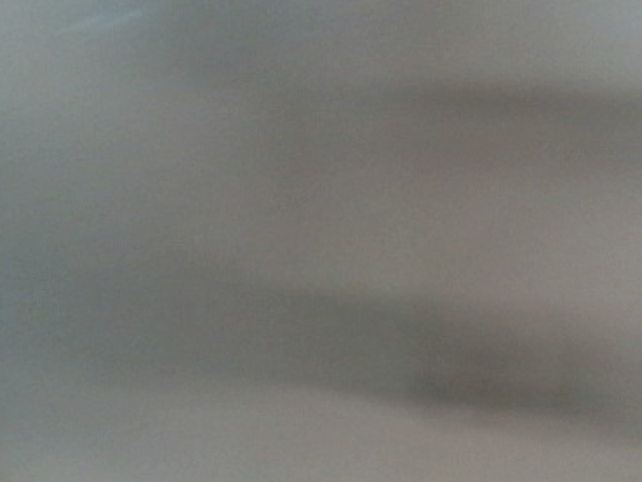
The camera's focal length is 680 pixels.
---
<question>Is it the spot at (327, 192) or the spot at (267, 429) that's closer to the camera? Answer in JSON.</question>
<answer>{"result": "spot at (327, 192)"}</answer>
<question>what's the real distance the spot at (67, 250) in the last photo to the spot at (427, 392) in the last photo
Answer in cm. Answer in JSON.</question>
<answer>{"result_cm": 13}</answer>
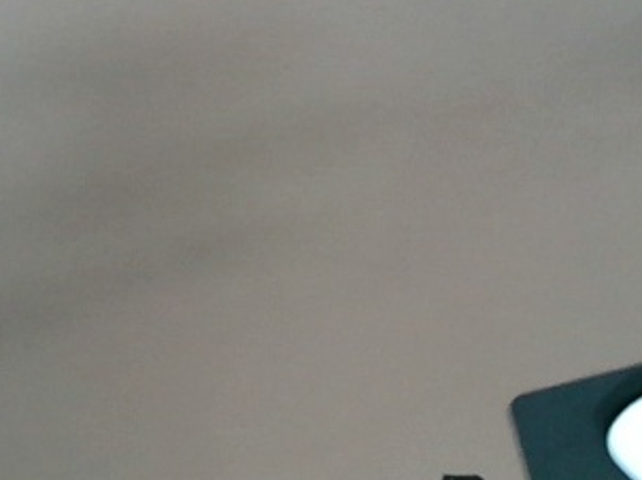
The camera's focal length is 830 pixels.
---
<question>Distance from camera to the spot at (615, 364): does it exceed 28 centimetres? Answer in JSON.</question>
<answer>{"result": true}</answer>
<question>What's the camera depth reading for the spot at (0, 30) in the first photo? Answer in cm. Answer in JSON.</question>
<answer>{"result_cm": 22}</answer>
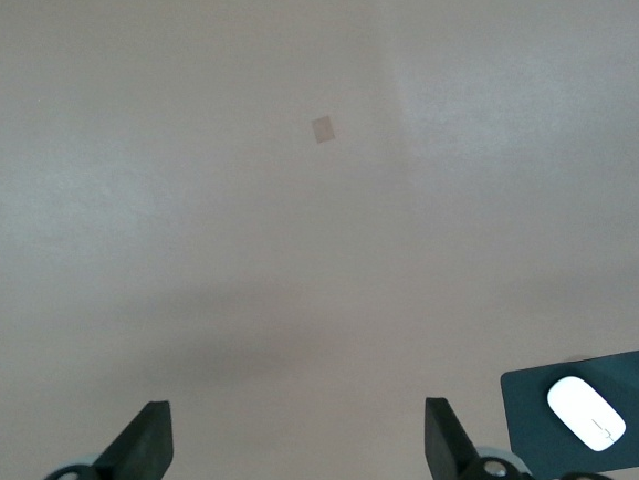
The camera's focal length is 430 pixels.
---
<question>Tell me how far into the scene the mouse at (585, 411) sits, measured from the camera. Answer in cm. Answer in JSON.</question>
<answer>{"result_cm": 54}</answer>
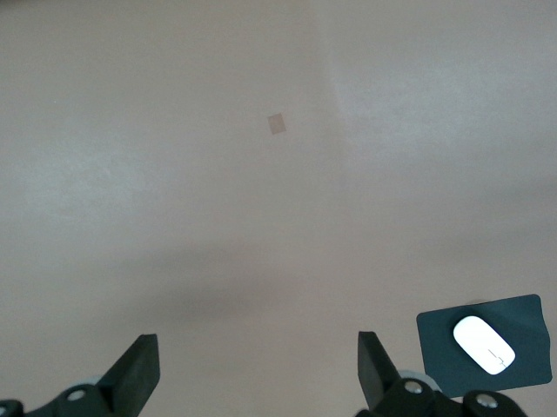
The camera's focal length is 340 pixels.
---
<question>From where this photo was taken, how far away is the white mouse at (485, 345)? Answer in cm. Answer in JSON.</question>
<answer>{"result_cm": 55}</answer>
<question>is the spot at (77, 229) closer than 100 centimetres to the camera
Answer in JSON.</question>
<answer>{"result": true}</answer>
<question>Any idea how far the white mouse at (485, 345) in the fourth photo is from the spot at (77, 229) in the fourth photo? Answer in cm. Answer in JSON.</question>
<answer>{"result_cm": 71}</answer>
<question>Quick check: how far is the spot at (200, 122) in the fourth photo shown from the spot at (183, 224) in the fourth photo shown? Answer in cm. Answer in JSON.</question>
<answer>{"result_cm": 17}</answer>
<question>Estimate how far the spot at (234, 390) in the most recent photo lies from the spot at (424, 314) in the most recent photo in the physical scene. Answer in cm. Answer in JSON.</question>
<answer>{"result_cm": 36}</answer>
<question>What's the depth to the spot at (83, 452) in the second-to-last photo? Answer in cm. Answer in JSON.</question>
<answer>{"result_cm": 61}</answer>
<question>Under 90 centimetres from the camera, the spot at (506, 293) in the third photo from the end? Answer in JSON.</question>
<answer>{"result": true}</answer>
